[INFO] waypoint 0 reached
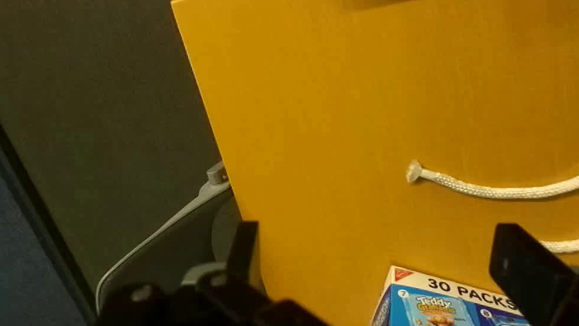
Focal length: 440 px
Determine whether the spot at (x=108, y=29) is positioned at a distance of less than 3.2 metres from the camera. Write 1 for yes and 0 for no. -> 1
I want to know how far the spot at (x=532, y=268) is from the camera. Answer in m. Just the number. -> 0.13
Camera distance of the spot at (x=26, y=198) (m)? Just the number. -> 2.26
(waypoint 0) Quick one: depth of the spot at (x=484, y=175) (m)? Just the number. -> 0.57
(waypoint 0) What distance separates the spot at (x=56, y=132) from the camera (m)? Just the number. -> 2.05
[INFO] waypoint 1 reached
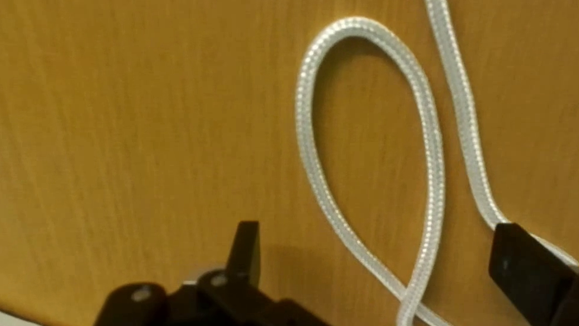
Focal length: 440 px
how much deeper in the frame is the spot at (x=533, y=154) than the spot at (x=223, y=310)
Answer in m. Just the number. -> 0.06
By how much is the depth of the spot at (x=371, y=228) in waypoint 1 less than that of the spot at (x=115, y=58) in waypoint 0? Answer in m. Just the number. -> 1.63
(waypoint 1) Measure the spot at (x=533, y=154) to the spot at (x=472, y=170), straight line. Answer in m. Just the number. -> 0.02
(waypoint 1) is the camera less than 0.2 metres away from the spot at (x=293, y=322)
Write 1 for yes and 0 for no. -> 1
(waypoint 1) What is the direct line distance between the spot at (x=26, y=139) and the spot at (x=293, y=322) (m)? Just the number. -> 0.14
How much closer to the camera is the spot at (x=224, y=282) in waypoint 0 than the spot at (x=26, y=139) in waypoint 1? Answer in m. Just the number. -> 0.06
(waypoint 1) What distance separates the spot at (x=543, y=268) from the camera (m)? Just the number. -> 0.13
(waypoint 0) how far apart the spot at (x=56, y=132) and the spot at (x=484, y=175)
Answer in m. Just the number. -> 2.00
